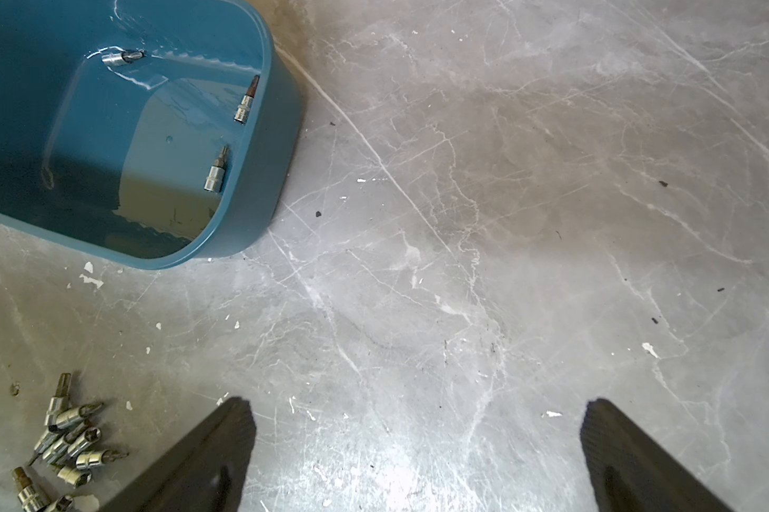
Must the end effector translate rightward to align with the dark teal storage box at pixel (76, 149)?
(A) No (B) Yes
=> A
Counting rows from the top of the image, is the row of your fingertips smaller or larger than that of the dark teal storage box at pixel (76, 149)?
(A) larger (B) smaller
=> A
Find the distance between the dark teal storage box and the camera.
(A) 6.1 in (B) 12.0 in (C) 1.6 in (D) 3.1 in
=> B
